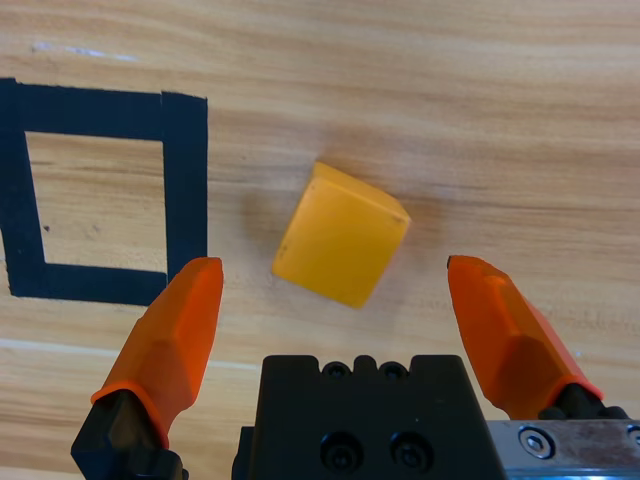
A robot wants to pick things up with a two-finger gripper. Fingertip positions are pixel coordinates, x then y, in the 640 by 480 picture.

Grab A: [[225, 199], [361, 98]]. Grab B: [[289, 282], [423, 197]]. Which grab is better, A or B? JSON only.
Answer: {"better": "B", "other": "slips"}

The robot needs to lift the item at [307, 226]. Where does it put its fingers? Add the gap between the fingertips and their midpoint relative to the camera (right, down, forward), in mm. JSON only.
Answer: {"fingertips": [[272, 194], [401, 254]], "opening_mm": 62, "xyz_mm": [8, -10, 169]}

